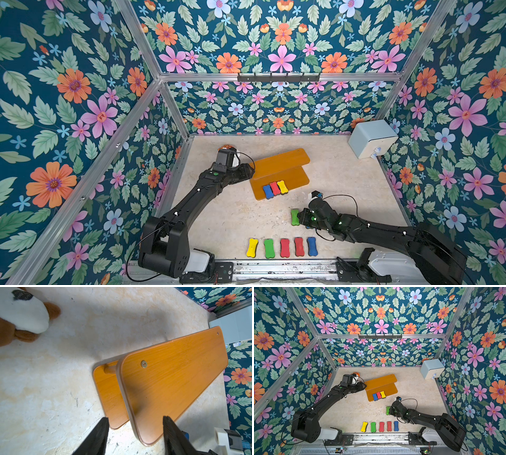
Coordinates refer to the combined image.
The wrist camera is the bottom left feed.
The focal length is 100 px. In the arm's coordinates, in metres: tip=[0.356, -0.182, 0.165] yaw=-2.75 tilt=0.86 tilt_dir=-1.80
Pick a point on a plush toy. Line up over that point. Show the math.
Plush toy: at (18, 310)
Where the gripper would land: (135, 420)
Gap right in the picture: about -0.124 m
Gap up in the picture: about 0.128 m
Picture right, in the arm's axes = (cos(yaw), sin(yaw)) = (cos(-2.75), sin(-2.75)) = (-0.924, -0.382)
Picture up, in the arm's axes = (-sin(yaw), cos(yaw)) = (0.382, -0.924)
Move = gap right * picture right + gap up * picture up = -0.124 * (-0.924, -0.382) + 0.128 * (0.382, -0.924) = (0.163, -0.071) m
Target = tip + move = (0.356, -0.182) + (0.163, -0.071) = (0.519, -0.253) m
Length of the move = sqrt(0.163^2 + (-0.071)^2) = 0.178 m
Lined up before moving (within 0.02 m)? 0.178 >= 0.02, so no
